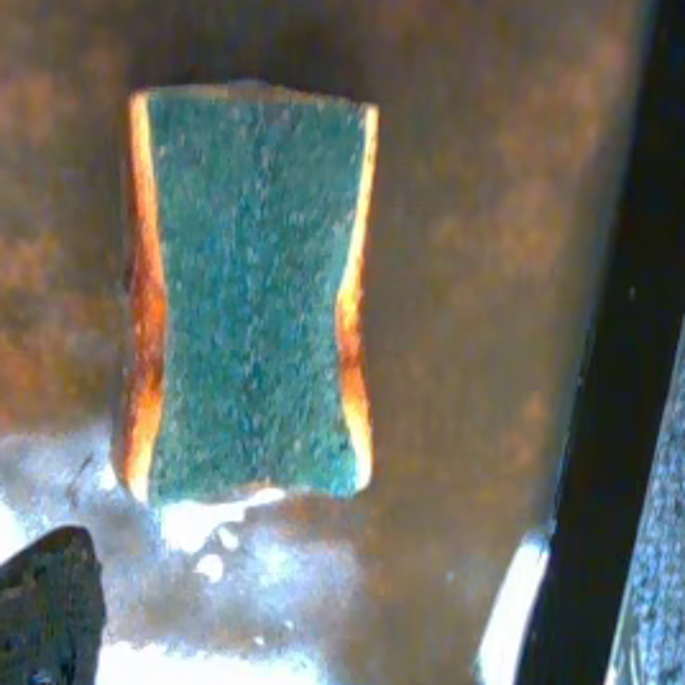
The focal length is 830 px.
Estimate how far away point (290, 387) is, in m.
0.177
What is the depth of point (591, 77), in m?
0.218
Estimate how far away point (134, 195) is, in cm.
17.6
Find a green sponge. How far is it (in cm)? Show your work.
Position in the image: (254, 297)
Edges: (249, 503), (253, 86)
Span in pixels = sqrt((253 - 249)**2 + (503 - 86)**2) = 417 px
Actual span ~ 8.9 cm
Distance from the camera = focal length * actual span / span in pixels = 830 * 8.9 / 417 = 17.7 cm
